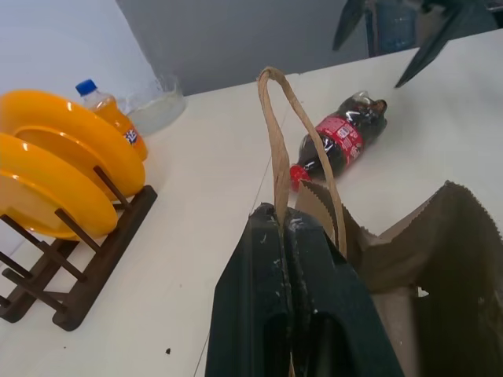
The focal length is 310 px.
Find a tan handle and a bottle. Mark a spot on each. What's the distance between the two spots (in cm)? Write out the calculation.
Tan handle: pixel (281, 174), depth ≈ 9.7 cm
Bottle: pixel (102, 104), depth ≈ 51.8 cm
Offset in the image plane ≈ 29.1 cm
Depth offset = 51.8 - 9.7 = 42.1 cm
Total distance = √(offset in the image plane² + depth offset²) = √(29.1² + 42.1²) = 51.2 cm
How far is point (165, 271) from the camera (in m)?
0.348
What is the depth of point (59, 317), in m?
0.325
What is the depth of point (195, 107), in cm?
69.8
